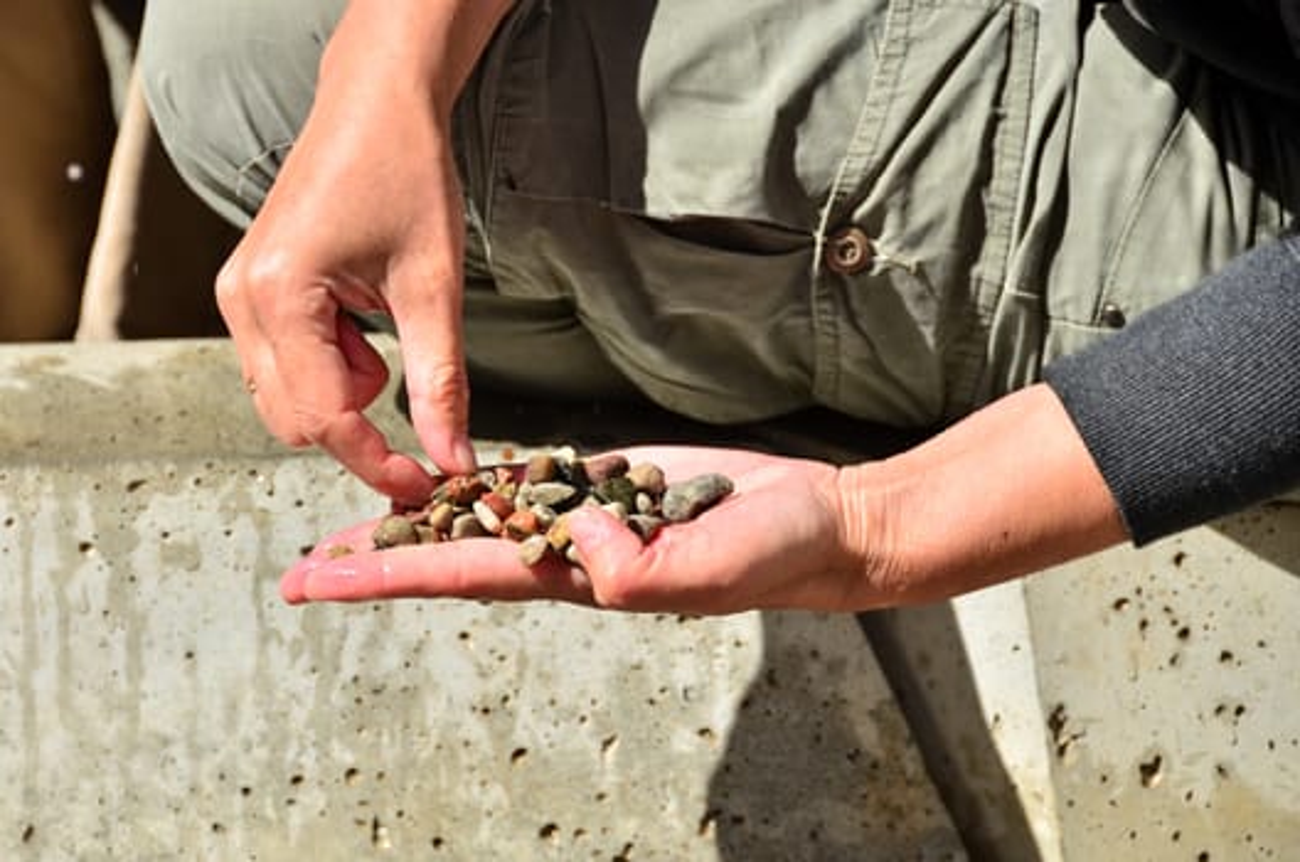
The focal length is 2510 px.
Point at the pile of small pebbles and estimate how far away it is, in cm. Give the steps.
Position in the image: (550, 503)
Endpoints: (375, 528), (732, 486)
Size in pixels = sqrt((732 - 375)^2 + (528 - 486)^2) = 359 px
Real size: about 10.5 cm
Distance from the camera = focal length * real size / size in pixels = 2510 * 10.5 / 359 = 73.4 cm
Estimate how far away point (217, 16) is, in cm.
81.1
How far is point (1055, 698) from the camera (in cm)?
82.8
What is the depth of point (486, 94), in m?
0.775
